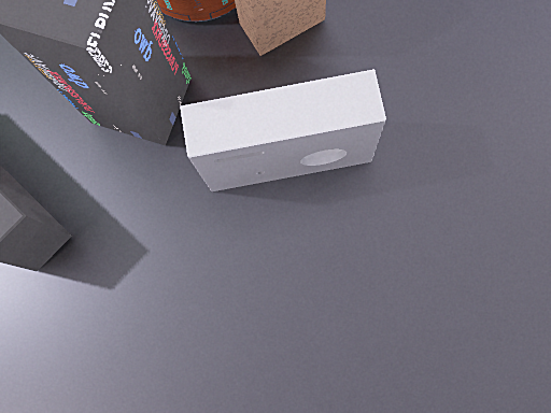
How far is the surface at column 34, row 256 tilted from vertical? 0°
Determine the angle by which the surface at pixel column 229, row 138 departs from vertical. 90°
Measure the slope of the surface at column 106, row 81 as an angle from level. 90°
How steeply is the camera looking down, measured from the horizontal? 77°
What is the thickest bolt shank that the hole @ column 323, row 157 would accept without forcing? 0.022 m
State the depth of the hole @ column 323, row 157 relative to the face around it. 0.004 m
